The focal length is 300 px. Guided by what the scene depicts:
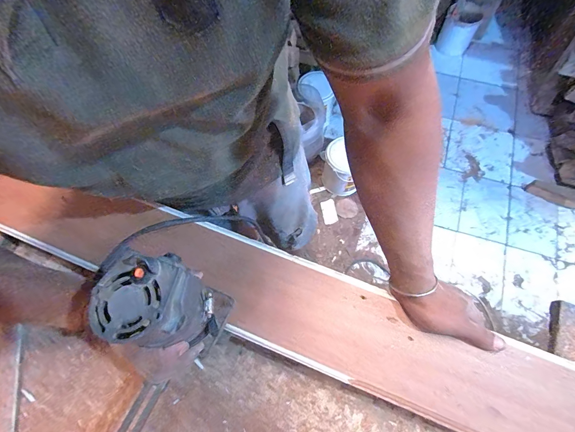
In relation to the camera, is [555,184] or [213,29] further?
[555,184]

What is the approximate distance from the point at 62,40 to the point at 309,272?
34.9 centimetres

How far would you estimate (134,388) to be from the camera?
46.1cm

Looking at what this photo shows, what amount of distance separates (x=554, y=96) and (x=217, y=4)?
1829mm

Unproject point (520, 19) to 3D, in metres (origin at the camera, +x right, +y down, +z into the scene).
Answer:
(1.325, -1.115, 1.639)

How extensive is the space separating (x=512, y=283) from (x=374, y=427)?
1.14m

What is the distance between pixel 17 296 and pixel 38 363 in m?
0.20

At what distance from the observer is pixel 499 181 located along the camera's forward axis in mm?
1354

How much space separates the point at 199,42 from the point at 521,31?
218.1cm

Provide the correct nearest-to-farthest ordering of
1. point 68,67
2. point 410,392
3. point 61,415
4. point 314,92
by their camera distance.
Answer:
1. point 68,67
2. point 410,392
3. point 61,415
4. point 314,92

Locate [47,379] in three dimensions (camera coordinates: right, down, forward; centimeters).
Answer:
(-35.0, 24.0, 46.9)

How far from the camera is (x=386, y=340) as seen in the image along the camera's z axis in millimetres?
382

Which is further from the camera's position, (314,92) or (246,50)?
(314,92)

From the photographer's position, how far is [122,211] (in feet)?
1.61

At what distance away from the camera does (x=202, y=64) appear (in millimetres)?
210

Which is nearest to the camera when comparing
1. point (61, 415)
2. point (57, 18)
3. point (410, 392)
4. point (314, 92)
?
point (57, 18)

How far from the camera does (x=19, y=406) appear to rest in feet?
1.50

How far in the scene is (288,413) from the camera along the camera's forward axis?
1.406 feet

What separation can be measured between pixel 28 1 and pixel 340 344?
0.41 meters

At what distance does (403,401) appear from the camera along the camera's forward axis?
361 millimetres

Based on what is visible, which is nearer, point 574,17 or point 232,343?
point 232,343

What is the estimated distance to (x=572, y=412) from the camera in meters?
0.34

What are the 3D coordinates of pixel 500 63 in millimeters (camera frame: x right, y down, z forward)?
(1218, -867, 1647)
